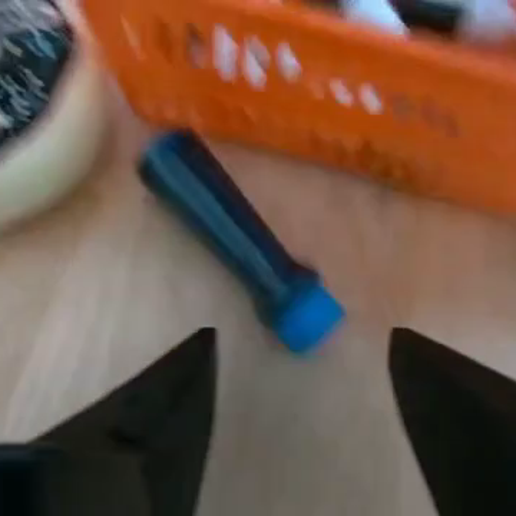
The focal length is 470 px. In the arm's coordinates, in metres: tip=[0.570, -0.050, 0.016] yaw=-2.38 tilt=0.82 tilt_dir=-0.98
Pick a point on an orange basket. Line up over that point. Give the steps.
Orange basket: at (413, 99)
Where the gripper would land: (300, 345)
Offset right in the image ≈ 0.019 m
Offset up in the image ≈ 0.046 m
Image right, in the arm's axes = (cos(yaw), sin(yaw)) = (cos(-2.38), sin(-2.38)) = (-0.724, -0.690)
Image up, in the arm's axes = (-sin(yaw), cos(yaw)) = (0.690, -0.724)
Move = offset right × image right + offset up × image up = 0.019 × (-0.724, -0.690) + 0.046 × (0.690, -0.724) = (0.018, -0.046) m
New position = tip + move = (0.570, -0.050) + (0.018, -0.046) = (0.588, -0.096) m
Length of the move = √(0.018² + (-0.046)²) = 0.049 m
Lined up already (within 0.02 m)? 0.049 ≥ 0.02, so no
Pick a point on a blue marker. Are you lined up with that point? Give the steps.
Blue marker: at (242, 240)
Where the gripper would land: (300, 345)
Offset right in the image ≈ -0.015 m
Offset up in the image ≈ 0.023 m
Image right, in the arm's axes = (cos(yaw), sin(yaw)) = (cos(-2.38), sin(-2.38)) = (-0.724, -0.690)
Image up, in the arm's axes = (-sin(yaw), cos(yaw)) = (0.690, -0.724)
Move = offset right × image right + offset up × image up = -0.015 × (-0.724, -0.690) + 0.023 × (0.690, -0.724) = (0.027, -0.006) m
New position = tip + move = (0.570, -0.050) + (0.027, -0.006) = (0.597, -0.056) m
Length of the move = √(0.027² + (-0.006)²) = 0.028 m
Lined up (within 0.02 m)? 0.028 ≥ 0.02, so no
